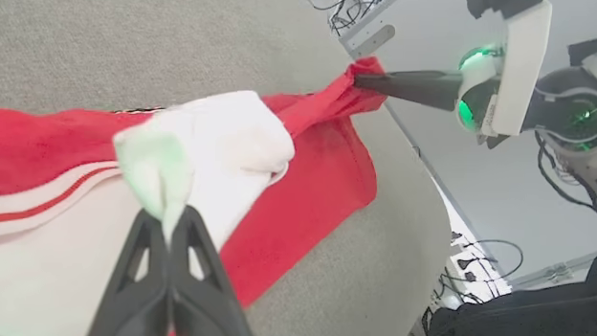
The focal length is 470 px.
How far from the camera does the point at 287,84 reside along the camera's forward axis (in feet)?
1.607

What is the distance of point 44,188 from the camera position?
0.191m

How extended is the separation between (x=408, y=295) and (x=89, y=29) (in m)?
0.358

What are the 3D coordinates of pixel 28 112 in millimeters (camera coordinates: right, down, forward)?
(-147, -30, 231)

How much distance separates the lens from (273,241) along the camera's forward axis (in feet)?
1.120

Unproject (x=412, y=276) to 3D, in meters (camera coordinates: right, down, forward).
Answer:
(0.104, 0.101, 0.490)

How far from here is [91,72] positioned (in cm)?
28.4

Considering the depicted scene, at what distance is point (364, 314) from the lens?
0.398 metres

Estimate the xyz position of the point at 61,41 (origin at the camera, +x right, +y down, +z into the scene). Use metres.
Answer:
(-0.154, -0.084, 0.278)

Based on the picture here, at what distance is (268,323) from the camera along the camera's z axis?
0.997ft

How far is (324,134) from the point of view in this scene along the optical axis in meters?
0.474

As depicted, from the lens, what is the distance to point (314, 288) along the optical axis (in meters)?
0.360

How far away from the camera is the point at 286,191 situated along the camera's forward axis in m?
0.378
